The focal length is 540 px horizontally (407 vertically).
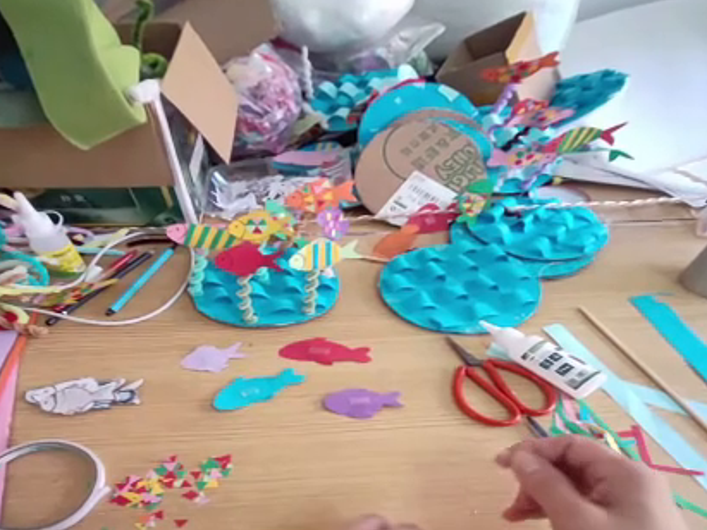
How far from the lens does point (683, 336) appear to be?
49.4cm

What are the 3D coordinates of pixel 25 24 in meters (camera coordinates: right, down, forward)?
(-0.196, -0.181, 0.371)

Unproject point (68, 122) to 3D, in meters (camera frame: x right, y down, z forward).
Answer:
(-0.193, -0.120, 0.397)

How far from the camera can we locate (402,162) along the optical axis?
642 mm

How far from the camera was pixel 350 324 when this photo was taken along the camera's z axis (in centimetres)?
48.3

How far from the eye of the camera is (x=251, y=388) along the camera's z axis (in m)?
0.410

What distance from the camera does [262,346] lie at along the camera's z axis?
45.3 cm

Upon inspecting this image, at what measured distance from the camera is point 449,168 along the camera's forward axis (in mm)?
650

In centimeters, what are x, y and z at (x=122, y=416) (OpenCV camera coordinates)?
(-17.7, 15.2, 37.7)

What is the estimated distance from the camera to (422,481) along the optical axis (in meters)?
0.340

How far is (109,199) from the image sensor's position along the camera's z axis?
0.619m

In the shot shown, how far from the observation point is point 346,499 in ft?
1.065
